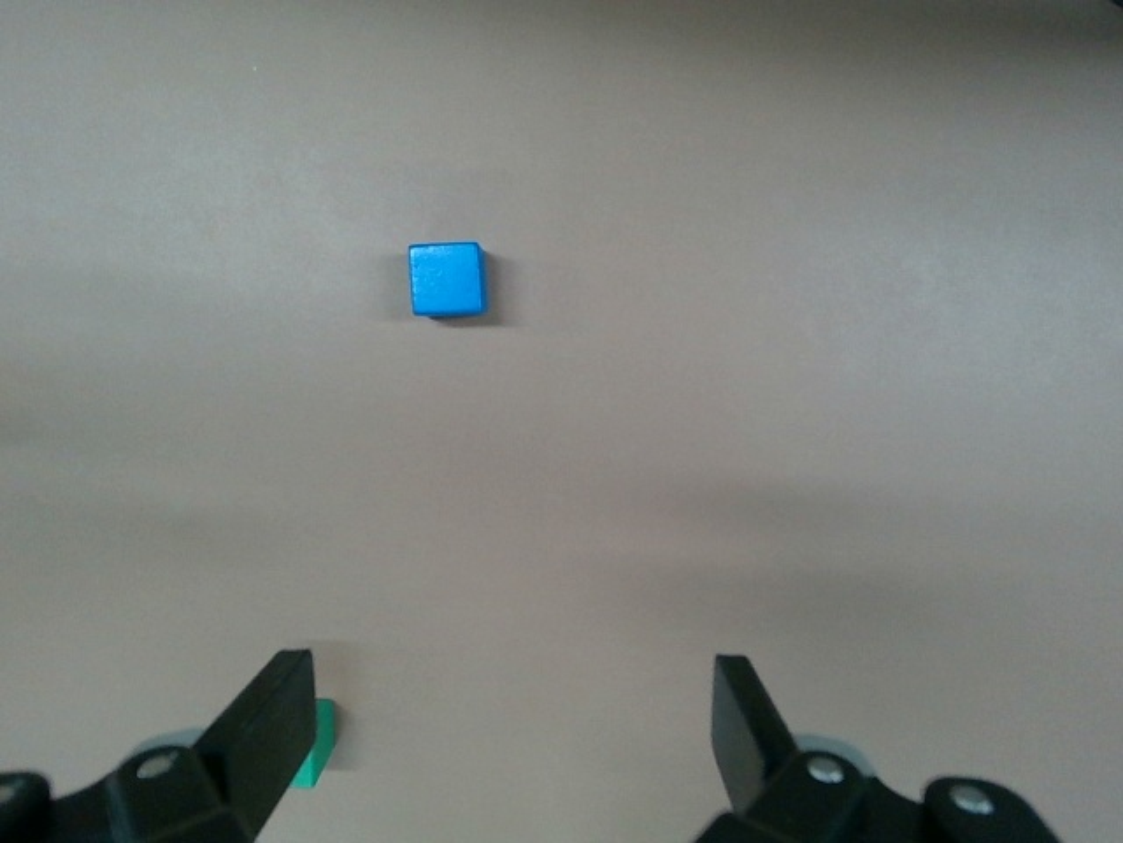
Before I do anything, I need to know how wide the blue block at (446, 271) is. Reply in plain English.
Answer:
I'd put it at 5.2 centimetres.
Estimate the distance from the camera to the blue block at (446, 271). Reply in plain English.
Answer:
The camera is 48.2 centimetres from the blue block at (446, 271).
